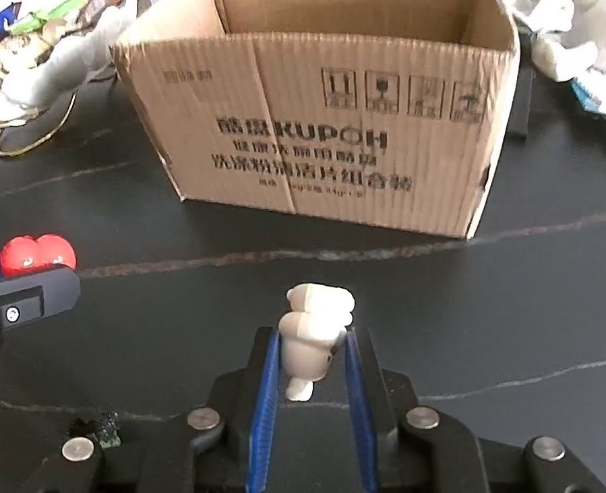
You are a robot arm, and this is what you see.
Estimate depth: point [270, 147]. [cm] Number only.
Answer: 25.4
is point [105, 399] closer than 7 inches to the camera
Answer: no
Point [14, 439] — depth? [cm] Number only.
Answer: 21.6
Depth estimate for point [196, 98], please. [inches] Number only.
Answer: 9.2
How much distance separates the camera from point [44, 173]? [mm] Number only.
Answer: 399
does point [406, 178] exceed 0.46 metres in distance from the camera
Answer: no
